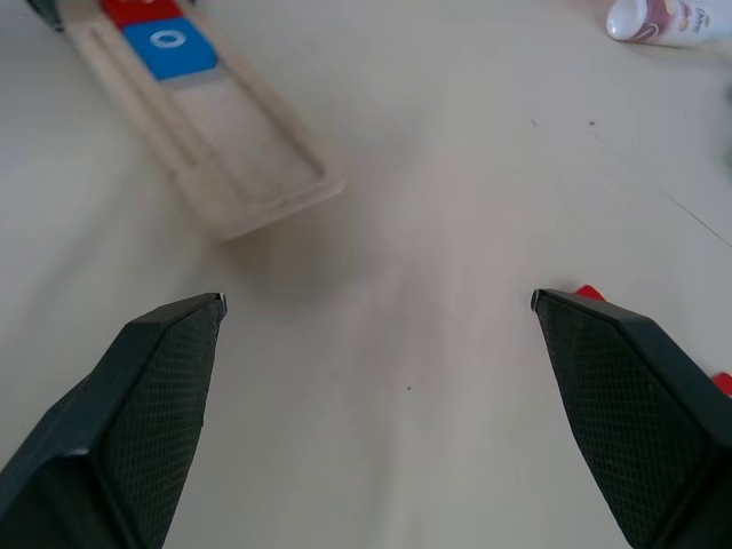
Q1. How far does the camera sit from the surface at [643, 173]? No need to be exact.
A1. Around 30cm.

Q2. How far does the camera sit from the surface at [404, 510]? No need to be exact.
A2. Around 14cm.

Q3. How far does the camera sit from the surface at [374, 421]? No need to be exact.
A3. Around 16cm.

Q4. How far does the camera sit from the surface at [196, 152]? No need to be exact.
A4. Around 21cm.

